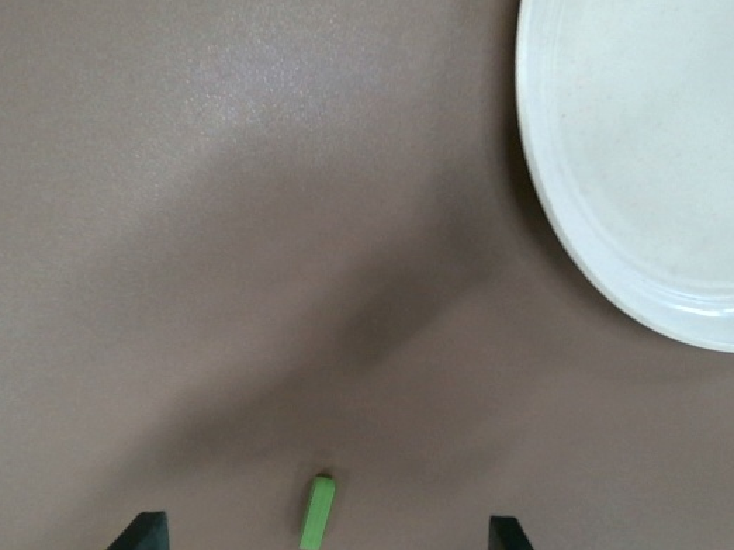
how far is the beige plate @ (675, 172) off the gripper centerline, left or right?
Right 120 mm
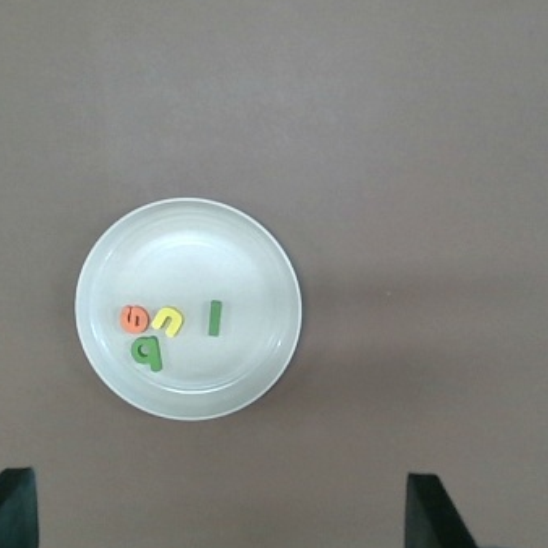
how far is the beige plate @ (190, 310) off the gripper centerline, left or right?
Left 56 mm
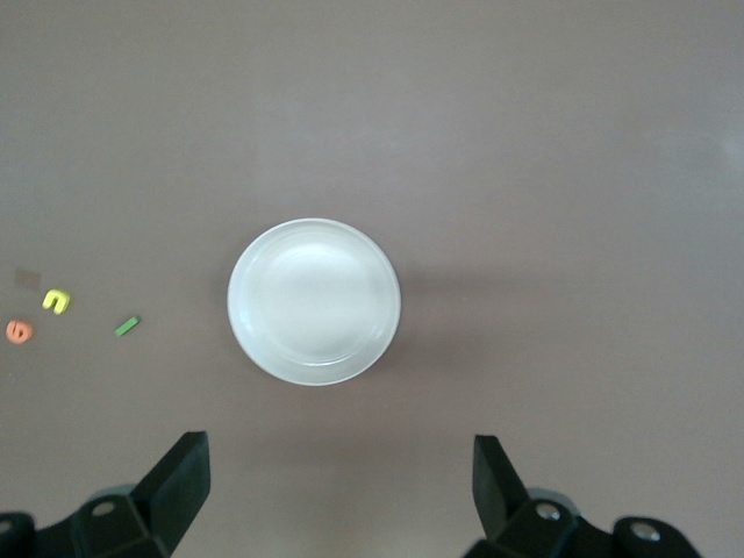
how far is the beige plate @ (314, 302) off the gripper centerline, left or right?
Left 58 mm
